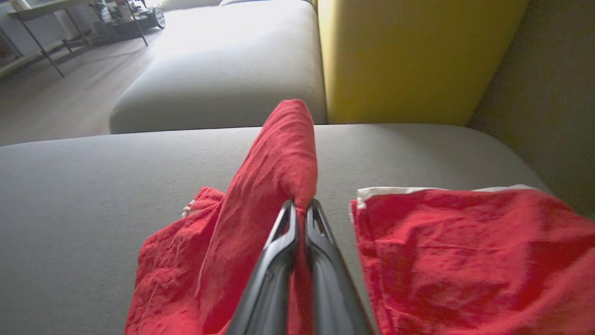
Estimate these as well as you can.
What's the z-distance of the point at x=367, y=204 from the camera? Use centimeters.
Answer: approximately 23.9 cm
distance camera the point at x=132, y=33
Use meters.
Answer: approximately 2.232 m
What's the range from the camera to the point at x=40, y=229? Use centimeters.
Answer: approximately 27.0 cm
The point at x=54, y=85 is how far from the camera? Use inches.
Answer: approximately 63.4 in
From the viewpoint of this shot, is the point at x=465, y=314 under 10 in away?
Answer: yes
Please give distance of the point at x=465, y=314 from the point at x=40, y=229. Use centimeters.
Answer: approximately 46.1 cm
